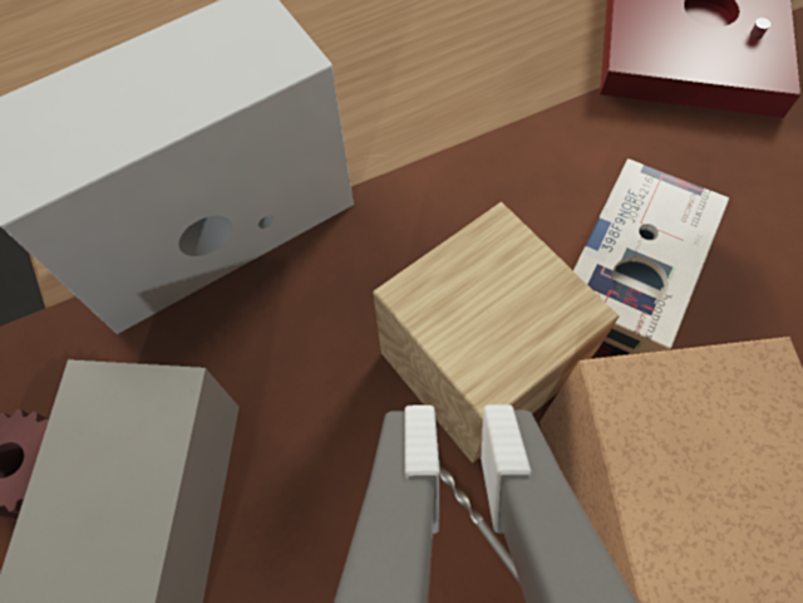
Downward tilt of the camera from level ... 64 deg
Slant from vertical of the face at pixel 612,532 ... 0 deg
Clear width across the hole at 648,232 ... 0.9 centimetres
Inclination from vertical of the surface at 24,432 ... 90 deg
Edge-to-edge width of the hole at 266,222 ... 0.8 centimetres
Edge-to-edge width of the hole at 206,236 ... 2.4 centimetres
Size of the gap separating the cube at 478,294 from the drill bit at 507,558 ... 0.9 centimetres
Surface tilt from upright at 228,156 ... 0 deg
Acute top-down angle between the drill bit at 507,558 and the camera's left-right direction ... 54 deg
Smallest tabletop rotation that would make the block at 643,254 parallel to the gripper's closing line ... 61 deg
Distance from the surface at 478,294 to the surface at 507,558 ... 10.0 centimetres
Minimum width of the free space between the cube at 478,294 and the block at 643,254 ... 0.4 centimetres
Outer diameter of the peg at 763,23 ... 0.7 centimetres
